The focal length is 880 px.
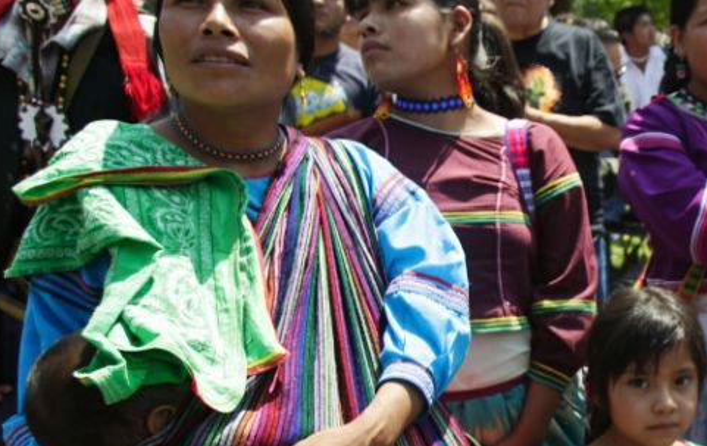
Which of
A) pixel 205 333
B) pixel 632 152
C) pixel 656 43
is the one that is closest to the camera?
pixel 205 333

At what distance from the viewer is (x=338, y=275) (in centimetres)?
147

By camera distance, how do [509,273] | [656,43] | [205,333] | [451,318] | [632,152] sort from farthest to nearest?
[656,43], [632,152], [509,273], [451,318], [205,333]

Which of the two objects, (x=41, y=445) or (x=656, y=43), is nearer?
(x=41, y=445)

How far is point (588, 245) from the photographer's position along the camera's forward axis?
2.13 m

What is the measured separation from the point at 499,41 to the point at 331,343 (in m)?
1.37

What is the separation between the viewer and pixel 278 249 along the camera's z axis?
1.46 metres

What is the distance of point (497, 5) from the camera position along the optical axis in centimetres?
352

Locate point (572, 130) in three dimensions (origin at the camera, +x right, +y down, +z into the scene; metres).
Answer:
(0.84, -0.36, 3.32)

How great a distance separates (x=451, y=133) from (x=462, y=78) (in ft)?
0.62

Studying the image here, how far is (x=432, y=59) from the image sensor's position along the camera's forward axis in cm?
217

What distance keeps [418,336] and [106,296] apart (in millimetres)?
491

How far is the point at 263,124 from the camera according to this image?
1.60 metres

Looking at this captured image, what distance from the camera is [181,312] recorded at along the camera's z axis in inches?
49.6

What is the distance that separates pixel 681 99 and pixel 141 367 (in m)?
1.88

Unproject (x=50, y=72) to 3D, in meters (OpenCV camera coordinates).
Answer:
(-0.84, -0.42, 2.49)

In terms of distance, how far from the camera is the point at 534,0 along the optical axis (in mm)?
3476

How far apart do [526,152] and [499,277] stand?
12.6 inches

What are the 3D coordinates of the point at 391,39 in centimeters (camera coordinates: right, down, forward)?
(9, -45, 215)

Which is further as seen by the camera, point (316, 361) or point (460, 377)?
point (460, 377)

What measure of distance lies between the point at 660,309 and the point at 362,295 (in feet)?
3.16

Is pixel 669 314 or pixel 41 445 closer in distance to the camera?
pixel 41 445

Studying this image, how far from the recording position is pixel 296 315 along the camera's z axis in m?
1.41
